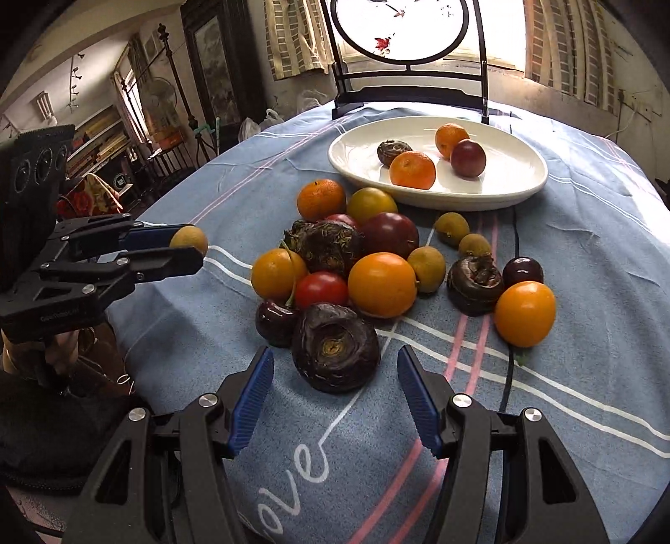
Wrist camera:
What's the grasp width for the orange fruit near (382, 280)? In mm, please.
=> 38 mm.
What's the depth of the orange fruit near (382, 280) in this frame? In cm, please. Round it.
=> 13 cm.
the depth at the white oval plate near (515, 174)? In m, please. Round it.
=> 0.22 m.
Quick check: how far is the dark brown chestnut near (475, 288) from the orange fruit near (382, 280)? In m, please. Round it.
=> 0.05 m.
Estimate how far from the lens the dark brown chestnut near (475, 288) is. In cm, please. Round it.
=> 13 cm.
